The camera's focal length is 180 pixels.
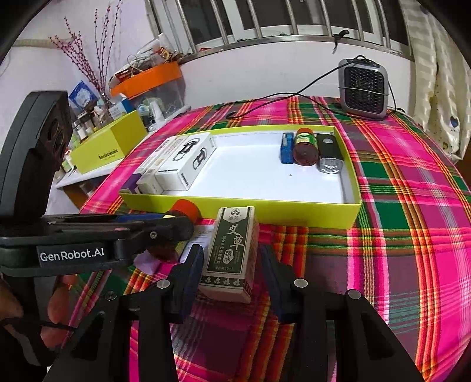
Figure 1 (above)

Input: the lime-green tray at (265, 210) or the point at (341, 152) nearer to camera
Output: The lime-green tray at (265, 210).
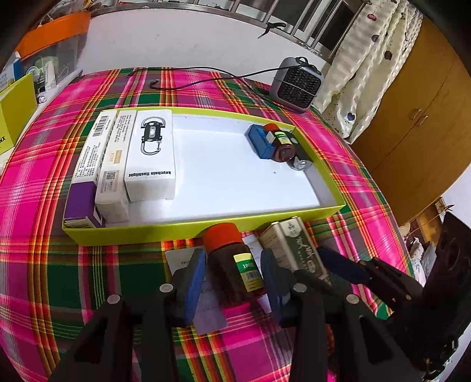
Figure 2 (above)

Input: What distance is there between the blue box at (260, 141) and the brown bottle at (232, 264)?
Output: 17.5 cm.
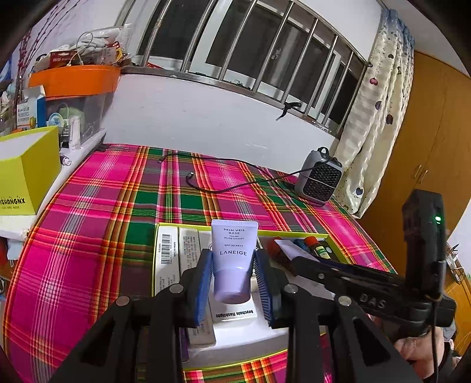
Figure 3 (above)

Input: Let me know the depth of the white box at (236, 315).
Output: 13.7 cm.
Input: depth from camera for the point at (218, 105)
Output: 59.2 cm.
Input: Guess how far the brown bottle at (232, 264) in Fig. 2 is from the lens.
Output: 11.5 cm.
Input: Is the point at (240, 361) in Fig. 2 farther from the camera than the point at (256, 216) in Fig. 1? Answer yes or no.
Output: No.
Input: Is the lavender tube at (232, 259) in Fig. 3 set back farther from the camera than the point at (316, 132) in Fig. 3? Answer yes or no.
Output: No.
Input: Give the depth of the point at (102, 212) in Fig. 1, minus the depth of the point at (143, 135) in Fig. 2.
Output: 11.1 cm.
